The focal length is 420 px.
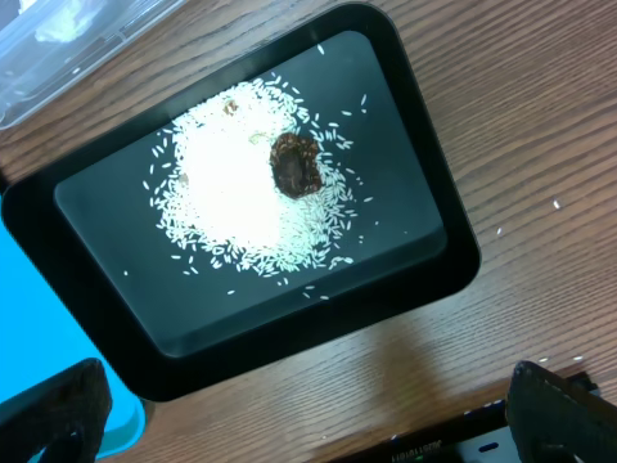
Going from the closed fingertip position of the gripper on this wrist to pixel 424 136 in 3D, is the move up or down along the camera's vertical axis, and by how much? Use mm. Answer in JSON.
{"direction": "up", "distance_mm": 96}

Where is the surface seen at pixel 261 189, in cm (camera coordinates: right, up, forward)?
(-3.3, 2.9, 29.3)

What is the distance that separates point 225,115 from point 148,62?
0.060 meters

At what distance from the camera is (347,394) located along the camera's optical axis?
358mm

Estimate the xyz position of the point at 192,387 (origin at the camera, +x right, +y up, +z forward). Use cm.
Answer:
(-9.0, -12.1, 32.2)

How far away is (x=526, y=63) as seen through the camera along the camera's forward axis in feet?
0.856

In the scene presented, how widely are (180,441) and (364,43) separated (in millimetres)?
372

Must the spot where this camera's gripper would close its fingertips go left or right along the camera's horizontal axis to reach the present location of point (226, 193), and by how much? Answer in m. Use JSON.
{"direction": "left", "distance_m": 0.057}

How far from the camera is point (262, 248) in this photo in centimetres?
30.9

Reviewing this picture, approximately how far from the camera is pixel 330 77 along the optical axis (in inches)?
10.48

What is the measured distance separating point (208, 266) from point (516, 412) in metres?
0.256

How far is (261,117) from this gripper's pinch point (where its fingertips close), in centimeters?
21.3

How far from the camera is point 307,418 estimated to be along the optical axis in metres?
0.370

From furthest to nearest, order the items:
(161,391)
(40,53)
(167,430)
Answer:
(167,430)
(161,391)
(40,53)

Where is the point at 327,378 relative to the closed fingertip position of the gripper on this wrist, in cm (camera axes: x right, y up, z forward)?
(1.7, -9.0, 25.8)

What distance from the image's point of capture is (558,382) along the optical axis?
0.260 feet

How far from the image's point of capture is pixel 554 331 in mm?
328

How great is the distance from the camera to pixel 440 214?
0.972 feet

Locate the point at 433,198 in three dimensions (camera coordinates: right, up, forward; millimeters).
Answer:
(88, 23, 293)

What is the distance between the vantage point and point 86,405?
8.6 cm

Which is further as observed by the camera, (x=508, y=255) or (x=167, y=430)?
(x=167, y=430)

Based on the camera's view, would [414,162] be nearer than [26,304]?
Yes

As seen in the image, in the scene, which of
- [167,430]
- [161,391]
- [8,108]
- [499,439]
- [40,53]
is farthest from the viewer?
[167,430]

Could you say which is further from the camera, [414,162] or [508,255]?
[508,255]

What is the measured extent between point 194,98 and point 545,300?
0.296 meters

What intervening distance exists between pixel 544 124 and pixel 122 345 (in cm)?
34.2

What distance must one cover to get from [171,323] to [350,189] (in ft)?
0.592
